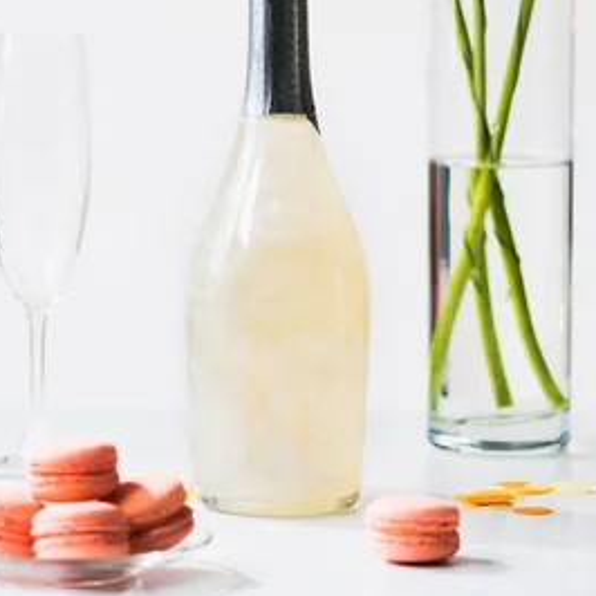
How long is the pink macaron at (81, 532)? Approximately 0.04 meters.
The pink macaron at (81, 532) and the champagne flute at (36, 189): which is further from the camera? The champagne flute.
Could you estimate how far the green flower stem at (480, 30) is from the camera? Approximately 1.57 meters.
